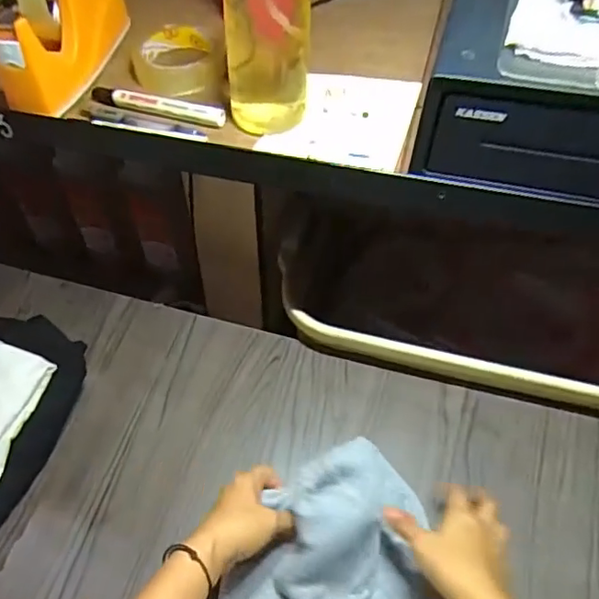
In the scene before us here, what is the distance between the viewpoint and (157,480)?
593 mm

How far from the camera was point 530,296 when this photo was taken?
784 mm

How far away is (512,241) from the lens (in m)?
0.779

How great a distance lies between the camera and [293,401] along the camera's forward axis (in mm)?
660

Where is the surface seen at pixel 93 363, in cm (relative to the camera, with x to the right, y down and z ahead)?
(-27.3, 8.4, 69.2)

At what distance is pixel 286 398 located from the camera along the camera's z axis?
66.2 cm

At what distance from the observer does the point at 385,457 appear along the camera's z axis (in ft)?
1.975

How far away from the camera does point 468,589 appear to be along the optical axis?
42.0cm

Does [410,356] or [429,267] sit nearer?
[410,356]

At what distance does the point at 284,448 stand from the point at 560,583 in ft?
0.980

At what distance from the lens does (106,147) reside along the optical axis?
807mm

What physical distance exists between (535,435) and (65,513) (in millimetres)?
532

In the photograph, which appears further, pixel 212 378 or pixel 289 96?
pixel 212 378

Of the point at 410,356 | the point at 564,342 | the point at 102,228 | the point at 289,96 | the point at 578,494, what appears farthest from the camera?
the point at 102,228

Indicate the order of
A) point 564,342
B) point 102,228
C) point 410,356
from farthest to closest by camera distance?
1. point 102,228
2. point 564,342
3. point 410,356

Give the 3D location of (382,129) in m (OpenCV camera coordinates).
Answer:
(0.073, -0.154, 0.534)

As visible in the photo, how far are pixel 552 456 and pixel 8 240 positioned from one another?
3.348ft

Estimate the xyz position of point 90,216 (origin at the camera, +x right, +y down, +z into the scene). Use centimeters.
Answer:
(-38.4, -15.1, 98.2)

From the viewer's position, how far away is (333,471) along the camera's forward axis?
0.522 meters

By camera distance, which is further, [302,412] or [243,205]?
[243,205]

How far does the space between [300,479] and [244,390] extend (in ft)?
0.571

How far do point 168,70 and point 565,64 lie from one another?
362 millimetres

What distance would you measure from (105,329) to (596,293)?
0.639 metres
